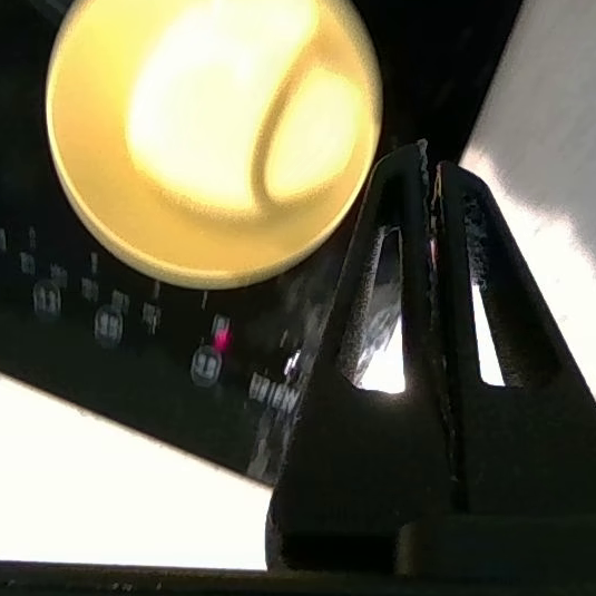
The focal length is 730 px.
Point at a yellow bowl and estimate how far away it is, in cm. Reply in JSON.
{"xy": [214, 74], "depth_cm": 28.9}
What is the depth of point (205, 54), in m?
0.29
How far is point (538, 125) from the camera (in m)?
0.29
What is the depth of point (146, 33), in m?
0.27
